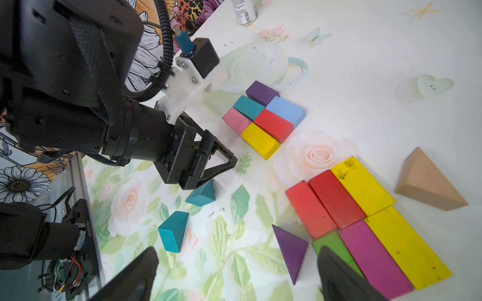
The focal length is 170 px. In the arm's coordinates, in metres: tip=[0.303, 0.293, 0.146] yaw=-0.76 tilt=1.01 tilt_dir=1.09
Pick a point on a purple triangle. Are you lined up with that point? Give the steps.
Purple triangle: at (291, 247)
Spot straight below the gripper: (283, 253)
Offset right in the picture ~ 0.015 m
Offset up in the picture ~ 0.005 m
Picture right, in the arm's axes = (cos(yaw), sin(yaw)) = (cos(-0.76), sin(-0.76)) = (0.725, -0.689)
Picture up, in the arm's axes = (-sin(yaw), cos(yaw)) = (0.689, 0.725)
Move = offset right * picture right + offset up * picture up = 0.015 * (0.725, -0.689) + 0.005 * (0.689, 0.725) = (0.014, -0.007) m
Goal = tip + move = (0.303, 0.293) + (0.014, -0.007) = (0.317, 0.286) m
Distance to move = sqrt(0.014**2 + (-0.007)**2) = 0.016 m
Lined up (within 0.02 m)? 0.016 < 0.02, so yes
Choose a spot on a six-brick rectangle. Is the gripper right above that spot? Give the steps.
Six-brick rectangle: at (263, 118)
Spot straight below the gripper: (283, 253)
Offset right in the picture ~ -0.007 m
Offset up in the picture ~ 0.183 m
Picture right, in the arm's axes = (cos(yaw), sin(yaw)) = (cos(-0.76), sin(-0.76)) = (0.725, -0.689)
Picture up, in the arm's axes = (-sin(yaw), cos(yaw)) = (0.689, 0.725)
Move = offset right * picture right + offset up * picture up = -0.007 * (0.725, -0.689) + 0.183 * (0.689, 0.725) = (0.121, 0.137) m
Goal = tip + move = (0.303, 0.293) + (0.121, 0.137) = (0.424, 0.430) m
Distance to move = sqrt(0.121**2 + 0.137**2) = 0.183 m
Lined up (within 0.02 m)? 0.183 >= 0.02, so no
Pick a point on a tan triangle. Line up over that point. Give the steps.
Tan triangle: at (428, 182)
Spot straight below the gripper: (283, 253)
Offset right in the picture ~ 0.145 m
Offset up in the picture ~ 0.055 m
Picture right, in the arm's axes = (cos(yaw), sin(yaw)) = (cos(-0.76), sin(-0.76)) = (0.725, -0.689)
Picture up, in the arm's axes = (-sin(yaw), cos(yaw)) = (0.689, 0.725)
Move = offset right * picture right + offset up * picture up = 0.145 * (0.725, -0.689) + 0.055 * (0.689, 0.725) = (0.143, -0.060) m
Goal = tip + move = (0.303, 0.293) + (0.143, -0.060) = (0.446, 0.233) m
Distance to move = sqrt(0.143**2 + (-0.060)**2) = 0.155 m
Lined up before moving (within 0.02 m)? 0.155 >= 0.02, so no
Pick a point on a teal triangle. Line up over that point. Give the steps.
Teal triangle: at (201, 194)
Spot straight below the gripper: (283, 253)
Offset right in the picture ~ -0.104 m
Offset up in the picture ~ 0.072 m
Picture right, in the arm's axes = (cos(yaw), sin(yaw)) = (cos(-0.76), sin(-0.76)) = (0.725, -0.689)
Picture up, in the arm's axes = (-sin(yaw), cos(yaw)) = (0.689, 0.725)
Move = offset right * picture right + offset up * picture up = -0.104 * (0.725, -0.689) + 0.072 * (0.689, 0.725) = (-0.026, 0.124) m
Goal = tip + move = (0.303, 0.293) + (-0.026, 0.124) = (0.277, 0.417) m
Distance to move = sqrt((-0.026)**2 + 0.124**2) = 0.127 m
Lined up before moving (within 0.02 m)? 0.127 >= 0.02, so no
